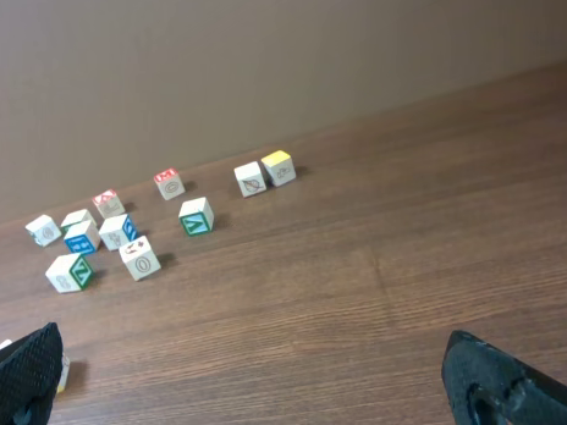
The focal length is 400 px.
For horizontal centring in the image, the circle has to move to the right.
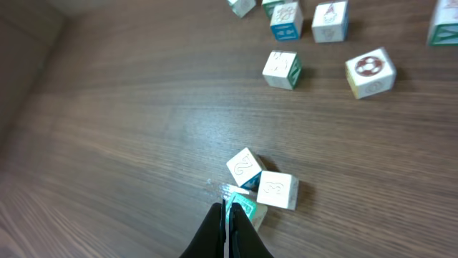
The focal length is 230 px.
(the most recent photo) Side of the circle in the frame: right.
